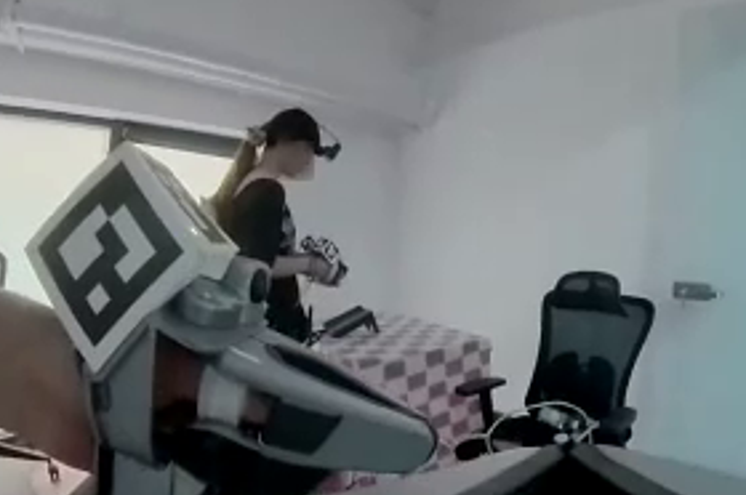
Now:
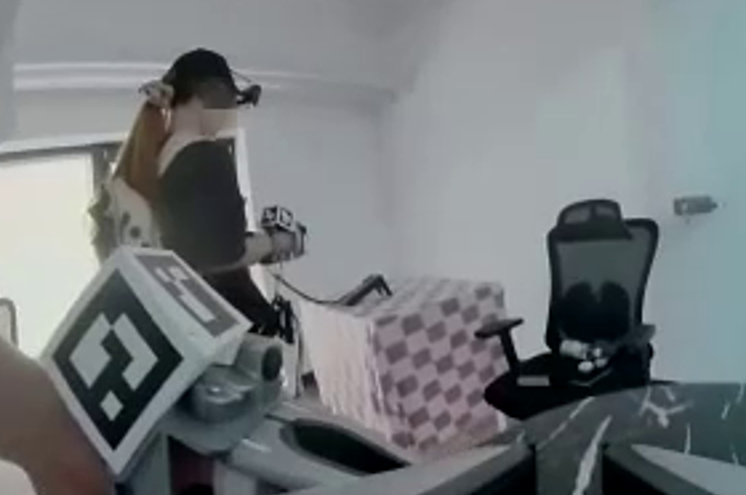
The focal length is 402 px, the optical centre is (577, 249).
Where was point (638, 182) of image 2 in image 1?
[640, 260]
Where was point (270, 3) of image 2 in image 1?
[313, 19]
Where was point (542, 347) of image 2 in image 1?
[521, 410]
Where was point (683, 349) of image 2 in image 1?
[662, 433]
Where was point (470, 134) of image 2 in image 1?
[484, 183]
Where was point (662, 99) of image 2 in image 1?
[676, 182]
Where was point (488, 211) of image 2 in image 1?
[489, 262]
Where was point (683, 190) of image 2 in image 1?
[684, 274]
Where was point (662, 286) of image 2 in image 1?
[650, 370]
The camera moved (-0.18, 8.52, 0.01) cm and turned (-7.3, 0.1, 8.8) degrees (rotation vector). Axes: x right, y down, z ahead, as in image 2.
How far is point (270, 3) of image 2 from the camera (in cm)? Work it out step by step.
Match in image 1: (313, 19)
Lens distortion: too large to triangulate
Depth ~ 203.8 cm
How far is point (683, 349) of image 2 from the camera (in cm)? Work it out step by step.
Match in image 1: (662, 433)
Lens distortion: too large to triangulate
Depth ~ 190.6 cm
